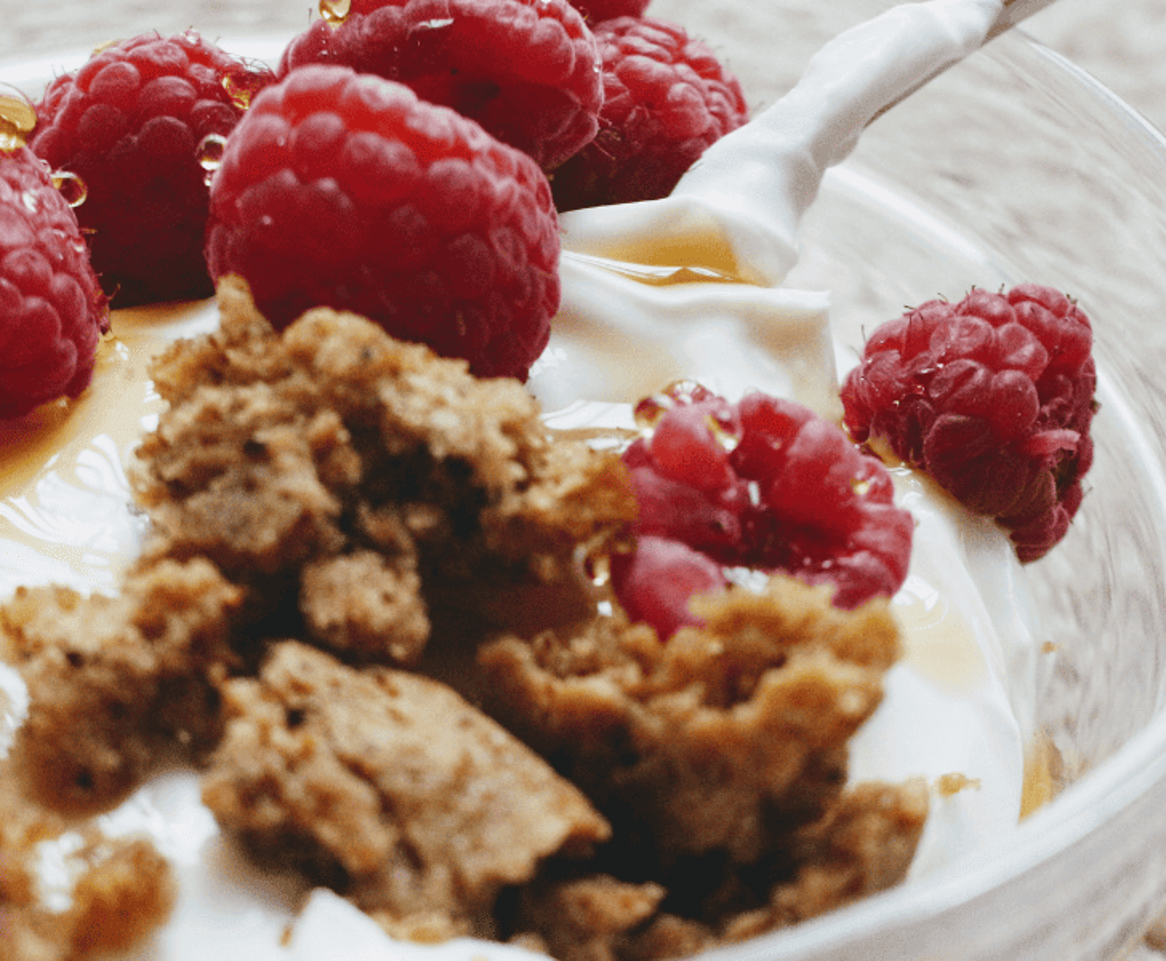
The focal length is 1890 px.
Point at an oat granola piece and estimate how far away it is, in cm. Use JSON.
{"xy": [370, 481], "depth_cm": 10.5}
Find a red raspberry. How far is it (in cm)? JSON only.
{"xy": [386, 220], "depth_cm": 11.0}
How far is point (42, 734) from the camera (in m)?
0.100
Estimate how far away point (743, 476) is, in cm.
11.2
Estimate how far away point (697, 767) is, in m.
0.095
